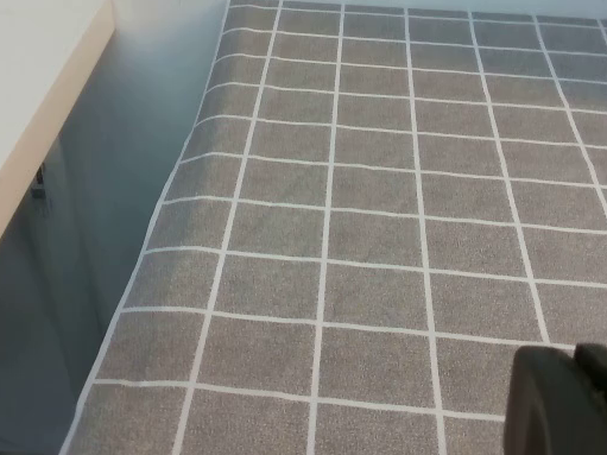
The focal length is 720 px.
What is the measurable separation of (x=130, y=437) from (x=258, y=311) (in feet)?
0.257

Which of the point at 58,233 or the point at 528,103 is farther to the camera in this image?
the point at 58,233

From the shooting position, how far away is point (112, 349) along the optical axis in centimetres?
28.3

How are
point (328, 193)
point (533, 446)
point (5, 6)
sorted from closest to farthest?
point (533, 446) → point (328, 193) → point (5, 6)

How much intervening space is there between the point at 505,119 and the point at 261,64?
0.544ft

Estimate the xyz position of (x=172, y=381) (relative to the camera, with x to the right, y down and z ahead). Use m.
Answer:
(-0.050, 0.059, 0.274)

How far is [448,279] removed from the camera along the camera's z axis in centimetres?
33.9

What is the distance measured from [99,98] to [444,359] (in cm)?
45.3

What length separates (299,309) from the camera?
312mm

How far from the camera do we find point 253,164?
15.61 inches

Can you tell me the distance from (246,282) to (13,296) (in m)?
0.489

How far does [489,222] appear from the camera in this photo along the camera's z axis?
1.238ft

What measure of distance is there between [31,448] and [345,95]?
678mm

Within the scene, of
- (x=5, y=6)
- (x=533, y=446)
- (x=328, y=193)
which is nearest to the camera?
(x=533, y=446)

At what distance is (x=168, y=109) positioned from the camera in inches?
25.52

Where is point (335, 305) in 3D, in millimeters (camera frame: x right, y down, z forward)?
(14, 35, 317)

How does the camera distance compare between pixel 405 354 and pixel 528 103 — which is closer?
pixel 405 354

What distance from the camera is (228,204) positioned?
1.198ft

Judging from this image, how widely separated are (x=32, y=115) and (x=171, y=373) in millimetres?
230

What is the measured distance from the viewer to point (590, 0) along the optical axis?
577 millimetres

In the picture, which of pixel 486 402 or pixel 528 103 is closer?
pixel 486 402

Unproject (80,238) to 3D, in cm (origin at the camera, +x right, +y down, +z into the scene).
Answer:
(-21.8, 1.0, 69.8)

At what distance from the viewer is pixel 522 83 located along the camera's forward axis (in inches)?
19.60
